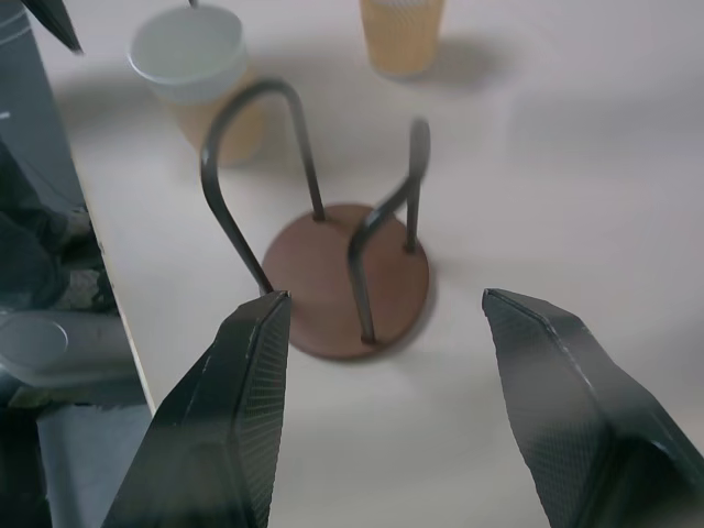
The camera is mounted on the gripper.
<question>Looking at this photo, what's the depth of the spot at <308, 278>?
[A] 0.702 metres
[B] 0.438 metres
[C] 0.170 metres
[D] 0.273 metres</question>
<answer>[D]</answer>
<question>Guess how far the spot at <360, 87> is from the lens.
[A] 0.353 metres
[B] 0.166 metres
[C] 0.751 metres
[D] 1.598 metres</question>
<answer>[A]</answer>
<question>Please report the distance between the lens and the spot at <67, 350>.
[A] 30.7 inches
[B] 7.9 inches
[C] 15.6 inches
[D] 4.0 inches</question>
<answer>[C]</answer>
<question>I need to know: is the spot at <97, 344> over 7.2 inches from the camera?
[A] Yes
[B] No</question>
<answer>[A]</answer>
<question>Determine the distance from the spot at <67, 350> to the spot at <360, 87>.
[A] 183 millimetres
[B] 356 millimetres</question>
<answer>[B]</answer>
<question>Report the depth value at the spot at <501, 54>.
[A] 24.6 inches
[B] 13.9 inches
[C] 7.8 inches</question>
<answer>[B]</answer>
